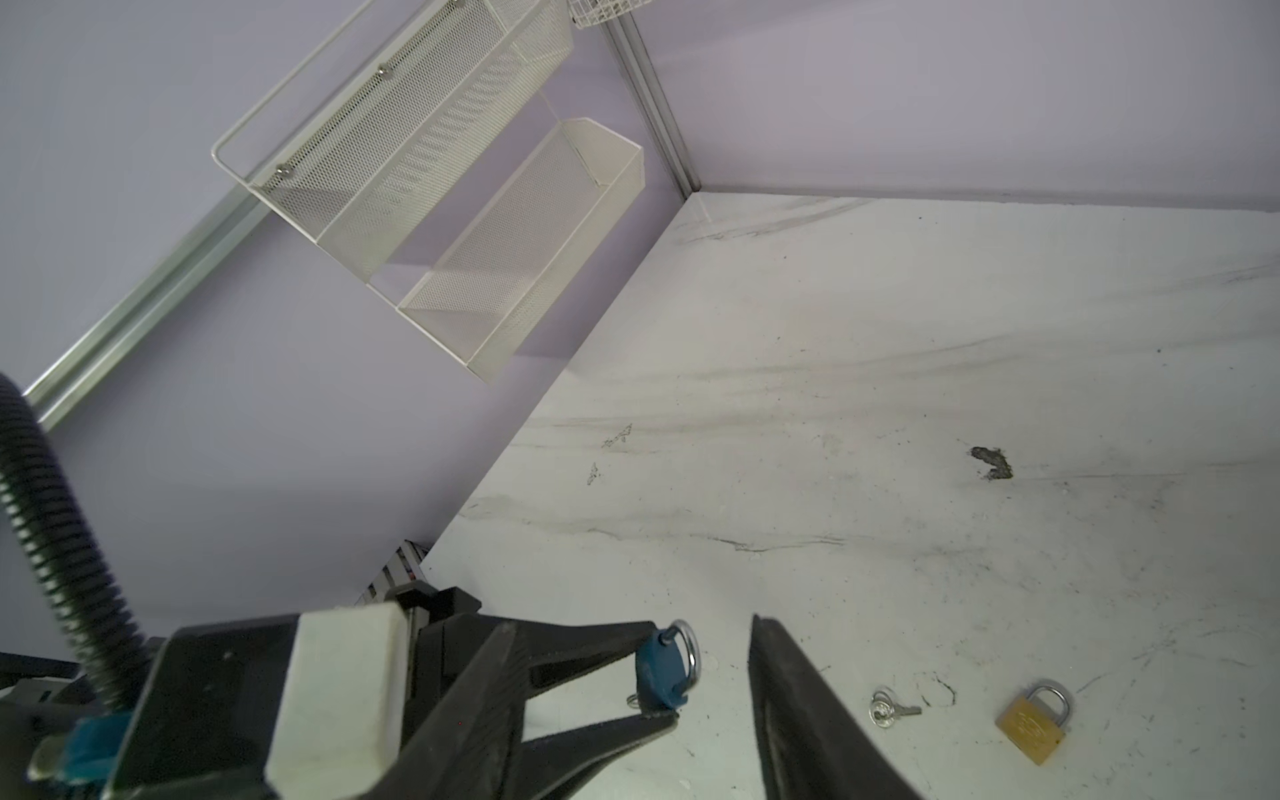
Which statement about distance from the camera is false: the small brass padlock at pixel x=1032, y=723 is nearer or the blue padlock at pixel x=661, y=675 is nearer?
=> the small brass padlock is nearer
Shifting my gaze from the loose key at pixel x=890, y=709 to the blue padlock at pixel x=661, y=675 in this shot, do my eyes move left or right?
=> left
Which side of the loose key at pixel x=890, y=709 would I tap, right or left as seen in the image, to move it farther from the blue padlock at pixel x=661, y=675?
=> left
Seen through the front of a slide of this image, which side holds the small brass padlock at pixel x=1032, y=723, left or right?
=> right
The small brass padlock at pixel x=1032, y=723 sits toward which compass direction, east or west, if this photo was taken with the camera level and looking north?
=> east
